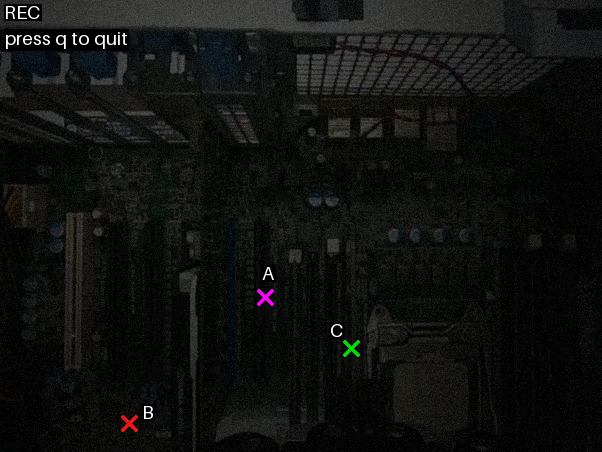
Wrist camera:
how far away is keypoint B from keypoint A Straight line: 0.106 m.
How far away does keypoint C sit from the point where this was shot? About 0.272 m from the camera.
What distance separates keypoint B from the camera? It's roughly 0.278 m from the lens.
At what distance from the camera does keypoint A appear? Roughly 0.276 m from the viewpoint.
